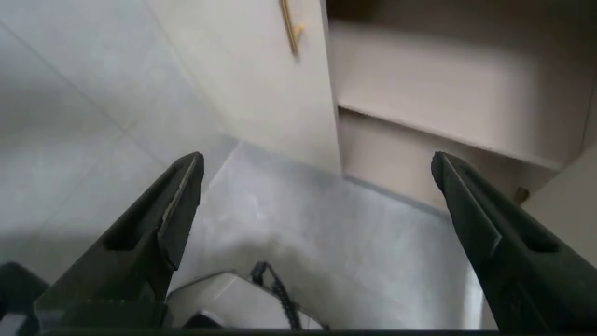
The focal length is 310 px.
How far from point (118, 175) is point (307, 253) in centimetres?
53.4

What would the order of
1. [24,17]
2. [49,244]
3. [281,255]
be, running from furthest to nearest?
[281,255] → [49,244] → [24,17]

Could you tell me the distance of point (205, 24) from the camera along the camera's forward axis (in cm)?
53.0

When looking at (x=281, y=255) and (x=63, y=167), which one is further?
(x=281, y=255)

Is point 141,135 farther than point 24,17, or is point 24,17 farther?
point 141,135

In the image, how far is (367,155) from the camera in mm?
849

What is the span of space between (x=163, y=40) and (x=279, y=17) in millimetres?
367

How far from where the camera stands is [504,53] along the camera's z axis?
2.027 ft

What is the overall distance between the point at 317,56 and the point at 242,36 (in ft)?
0.46

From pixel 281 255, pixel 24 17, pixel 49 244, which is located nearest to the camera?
pixel 24 17

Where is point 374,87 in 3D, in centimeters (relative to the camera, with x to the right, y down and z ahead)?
(15.5, -16.5, 63.1)

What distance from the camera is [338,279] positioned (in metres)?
0.84

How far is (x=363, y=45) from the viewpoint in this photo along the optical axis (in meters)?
0.69

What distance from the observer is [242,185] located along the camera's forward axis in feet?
3.42

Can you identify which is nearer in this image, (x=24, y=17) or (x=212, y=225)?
(x=24, y=17)

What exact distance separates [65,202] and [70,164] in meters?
0.09

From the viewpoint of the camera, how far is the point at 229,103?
0.75 meters

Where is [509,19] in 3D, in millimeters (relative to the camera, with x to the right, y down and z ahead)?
(456, -322, 663)

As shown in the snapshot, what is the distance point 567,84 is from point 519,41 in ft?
0.45

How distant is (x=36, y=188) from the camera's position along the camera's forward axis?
0.59 m

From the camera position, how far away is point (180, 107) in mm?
790

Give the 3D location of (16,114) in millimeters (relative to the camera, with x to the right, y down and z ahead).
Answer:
(-477, -90, 512)

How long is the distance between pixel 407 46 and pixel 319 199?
496 mm
